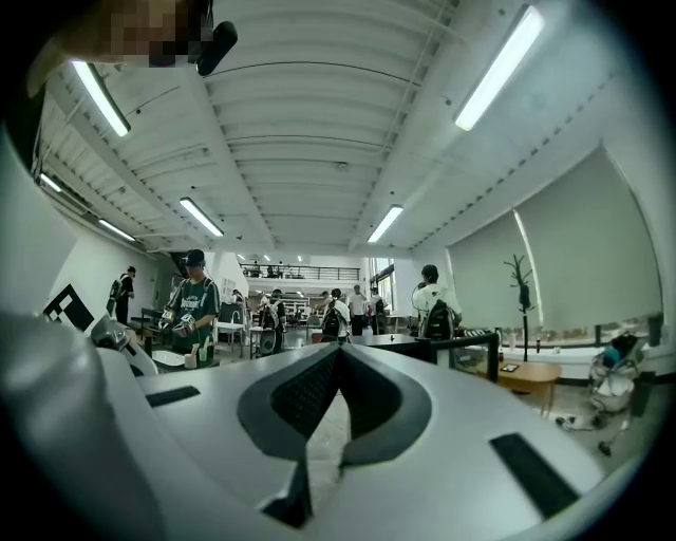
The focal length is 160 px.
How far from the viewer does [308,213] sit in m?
2.691

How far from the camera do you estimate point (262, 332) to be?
8.125 ft

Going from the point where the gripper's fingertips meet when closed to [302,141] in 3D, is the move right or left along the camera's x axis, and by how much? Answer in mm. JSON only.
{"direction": "left", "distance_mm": 393}

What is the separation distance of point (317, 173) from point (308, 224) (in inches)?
50.56

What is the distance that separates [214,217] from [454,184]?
412.4cm

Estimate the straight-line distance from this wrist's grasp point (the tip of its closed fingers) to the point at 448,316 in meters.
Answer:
1.579

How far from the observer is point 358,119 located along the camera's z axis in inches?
45.81

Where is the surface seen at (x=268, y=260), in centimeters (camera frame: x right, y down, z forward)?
(-203.7, -16.0, 424.2)

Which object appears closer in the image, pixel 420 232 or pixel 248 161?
pixel 248 161

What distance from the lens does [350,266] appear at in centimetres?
467.6

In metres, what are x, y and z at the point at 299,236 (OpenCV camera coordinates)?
(-0.947, -0.676, 3.493)

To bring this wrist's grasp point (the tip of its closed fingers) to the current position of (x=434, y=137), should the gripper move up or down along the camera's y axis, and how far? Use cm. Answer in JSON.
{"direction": "up", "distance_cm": 138.8}

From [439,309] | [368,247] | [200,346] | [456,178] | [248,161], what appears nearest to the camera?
[200,346]

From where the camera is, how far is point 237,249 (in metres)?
3.475

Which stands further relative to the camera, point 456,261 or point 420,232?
point 420,232

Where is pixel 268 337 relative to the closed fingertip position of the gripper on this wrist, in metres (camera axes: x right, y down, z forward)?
(-1.245, 1.177, 2.372)

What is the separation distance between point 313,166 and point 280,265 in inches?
123.44

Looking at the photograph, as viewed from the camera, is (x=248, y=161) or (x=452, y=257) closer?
(x=248, y=161)

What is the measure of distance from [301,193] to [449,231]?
2936 millimetres

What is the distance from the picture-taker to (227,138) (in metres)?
1.193

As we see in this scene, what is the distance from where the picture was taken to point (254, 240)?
355.4cm

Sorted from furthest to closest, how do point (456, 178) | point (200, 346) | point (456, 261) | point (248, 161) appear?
point (456, 261)
point (456, 178)
point (248, 161)
point (200, 346)

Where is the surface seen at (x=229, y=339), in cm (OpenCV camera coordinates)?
(-244.2, 160.8, 289.5)

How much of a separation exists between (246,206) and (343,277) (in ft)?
9.938

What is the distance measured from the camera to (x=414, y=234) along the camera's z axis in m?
3.431

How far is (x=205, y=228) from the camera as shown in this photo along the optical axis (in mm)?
2893

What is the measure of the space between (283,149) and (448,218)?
9.902 feet
